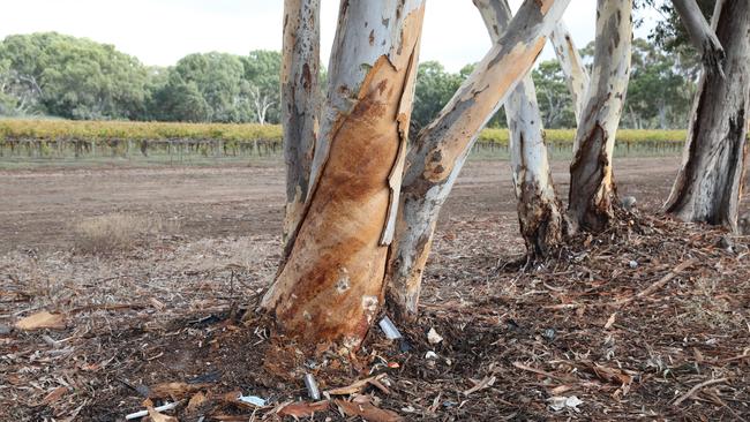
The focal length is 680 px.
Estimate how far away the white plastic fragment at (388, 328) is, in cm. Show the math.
Edges: (383, 316), (398, 339)
True span ~ 15.2 cm
Apparent span = sqrt((398 - 383)**2 + (339 - 316)**2) = 27 px
Depth = focal length * true span / apparent span = 680 * 15.2 / 27 = 382.8 cm
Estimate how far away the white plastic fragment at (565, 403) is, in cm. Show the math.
Edges: (548, 403), (582, 403)
True span ~ 16.6 cm
Apparent span = 582 - 548 = 34 px
Depth = focal length * true span / apparent span = 680 * 16.6 / 34 = 332.0 cm
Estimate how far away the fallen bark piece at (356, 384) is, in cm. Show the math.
Edges: (324, 391), (386, 386)
True span ~ 30.2 cm
Apparent span = sqrt((386 - 324)**2 + (391 - 386)**2) = 62 px
Depth = focal length * true span / apparent span = 680 * 30.2 / 62 = 331.2 cm
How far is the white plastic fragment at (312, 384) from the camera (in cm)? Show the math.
Edges: (308, 372), (316, 400)
True span ~ 13.6 cm
Apparent span = sqrt((316 - 308)**2 + (400 - 372)**2) = 29 px
Depth = focal length * true span / apparent span = 680 * 13.6 / 29 = 318.9 cm
